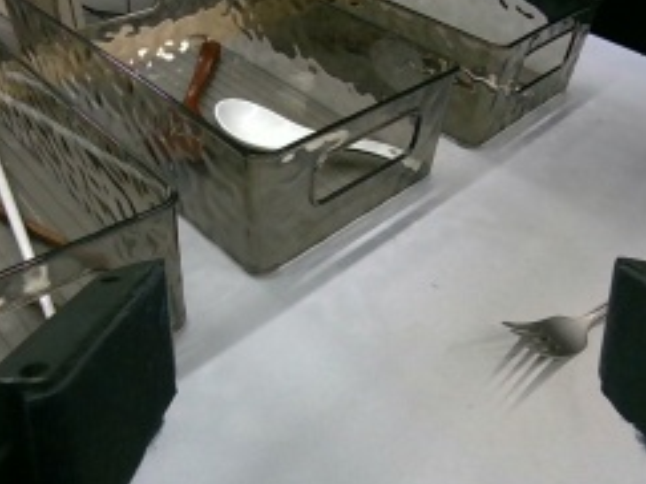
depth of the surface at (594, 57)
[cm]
It's roughly 53.8 cm from the lens.

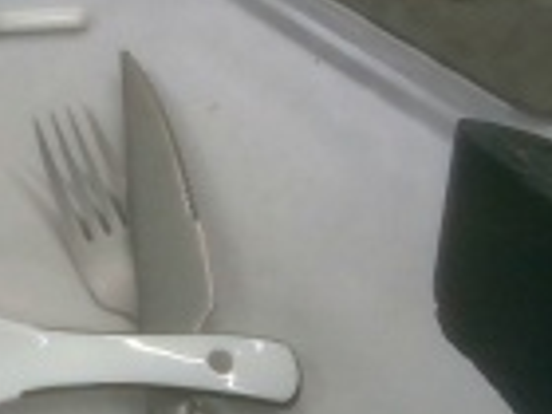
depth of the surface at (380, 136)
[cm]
It's roughly 27.7 cm from the lens.

